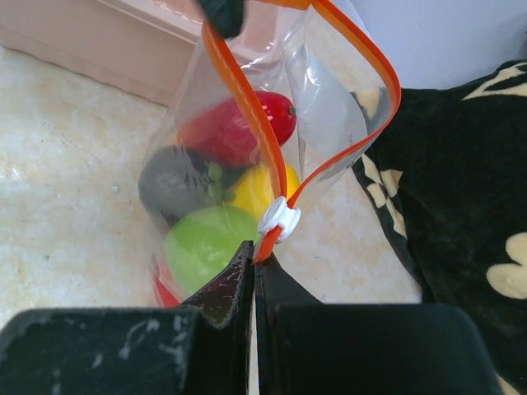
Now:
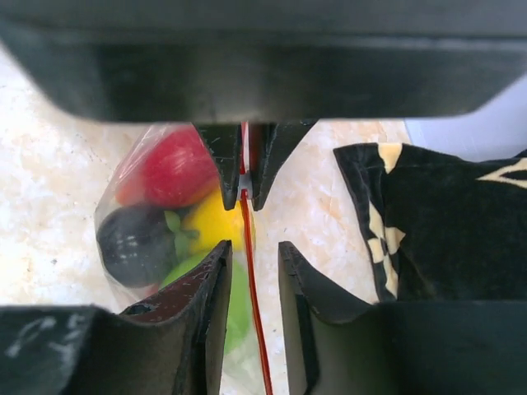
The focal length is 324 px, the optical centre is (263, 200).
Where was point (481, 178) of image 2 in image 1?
[465, 97]
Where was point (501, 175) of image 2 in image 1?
[485, 90]
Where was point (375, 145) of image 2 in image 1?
[354, 94]
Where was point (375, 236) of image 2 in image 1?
[373, 181]
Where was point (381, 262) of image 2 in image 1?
[384, 206]
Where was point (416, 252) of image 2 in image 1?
[417, 185]
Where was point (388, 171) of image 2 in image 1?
[371, 117]
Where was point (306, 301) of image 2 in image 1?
on the gripper
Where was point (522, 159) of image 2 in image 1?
[501, 71]
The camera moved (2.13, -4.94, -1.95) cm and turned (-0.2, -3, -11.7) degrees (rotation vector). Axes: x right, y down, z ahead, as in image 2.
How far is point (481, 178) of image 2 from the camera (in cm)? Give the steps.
Match in image 1: (465, 97)
Lens distortion: small
Corrected for the turn = (465, 97) rotated by (0.2, 3, 11.7) degrees = (507, 138)
Parallax in y = 138 - 178 = -40 px
Pixels from centre = 138 - 200 = -62 px
Depth = (focal length * move down - pixels from centre * move ahead) / parallax = (324 * (-4.94) - (-62) * (-1.95)) / (-40) = (-1600.56 - 120.9) / (-40) = -1721.46 / (-40) = 43.0 cm
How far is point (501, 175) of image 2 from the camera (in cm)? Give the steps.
Match in image 1: (485, 90)
Lens distortion: small
Corrected for the turn = (485, 90) rotated by (0.2, 3, 11.7) degrees = (530, 135)
Parallax in y = 135 - 175 = -40 px
Pixels from centre = 135 - 200 = -65 px
Depth = (focal length * move down - pixels from centre * move ahead) / parallax = (324 * (-4.94) - (-65) * (-1.95)) / (-40) = (-1600.56 - 126.75) / (-40) = -1727.31 / (-40) = 43.2 cm
